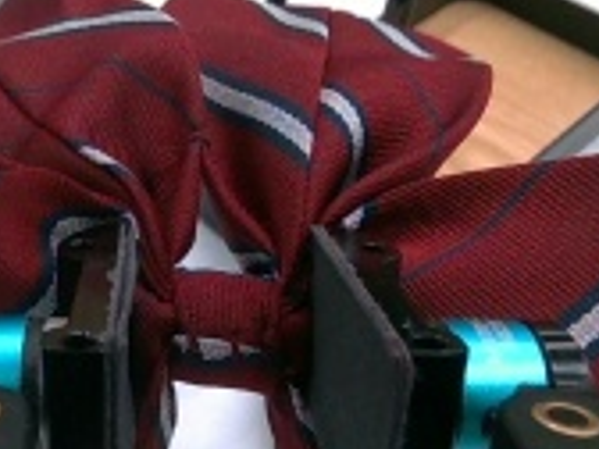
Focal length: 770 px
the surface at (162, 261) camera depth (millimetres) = 93
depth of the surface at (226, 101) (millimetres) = 101
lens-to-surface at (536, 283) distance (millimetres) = 100
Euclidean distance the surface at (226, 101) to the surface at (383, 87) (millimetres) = 20
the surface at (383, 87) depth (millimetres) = 101
